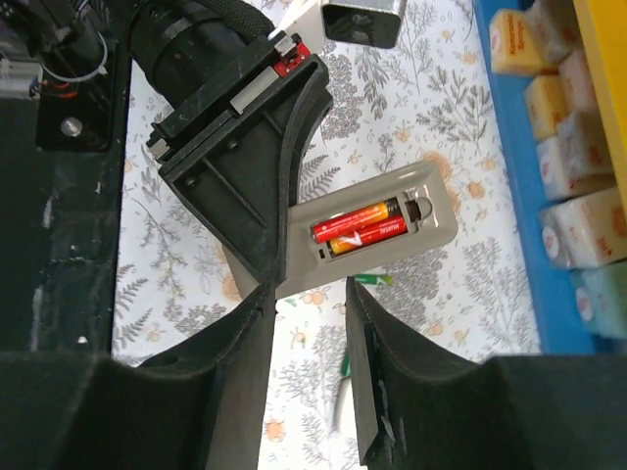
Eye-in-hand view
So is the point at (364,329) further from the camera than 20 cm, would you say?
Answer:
no
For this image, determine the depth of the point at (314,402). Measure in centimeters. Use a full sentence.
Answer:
The z-distance from the camera to the point at (314,402) is 37.5 cm.
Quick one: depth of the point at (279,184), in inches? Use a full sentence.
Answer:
From where the picture was taken, the point at (279,184) is about 7.9 in away.
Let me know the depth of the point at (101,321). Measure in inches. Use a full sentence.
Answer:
Along the camera's viewing axis, the point at (101,321) is 14.3 in out.
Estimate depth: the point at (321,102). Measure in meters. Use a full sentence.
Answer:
Relative to the camera, the point at (321,102) sits at a depth of 0.234 m.
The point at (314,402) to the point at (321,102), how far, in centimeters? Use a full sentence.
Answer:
A straight line from the point at (314,402) to the point at (321,102) would be 28.1 cm long.
